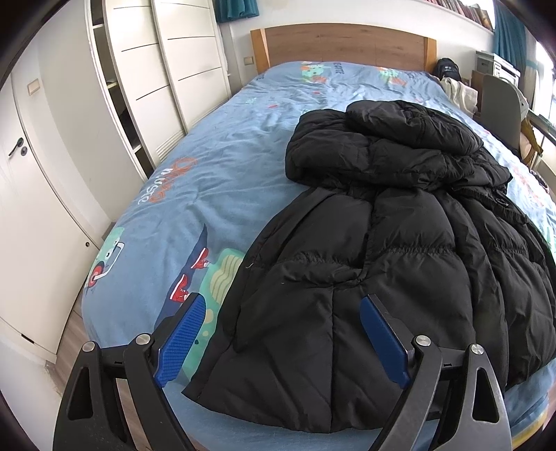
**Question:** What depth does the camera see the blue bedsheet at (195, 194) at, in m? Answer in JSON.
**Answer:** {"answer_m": 0.426}

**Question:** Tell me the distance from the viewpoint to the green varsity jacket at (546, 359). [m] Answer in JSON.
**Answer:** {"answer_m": null}

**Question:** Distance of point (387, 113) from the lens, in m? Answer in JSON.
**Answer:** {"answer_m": 0.322}

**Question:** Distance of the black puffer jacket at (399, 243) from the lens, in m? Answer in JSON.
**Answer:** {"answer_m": 0.207}

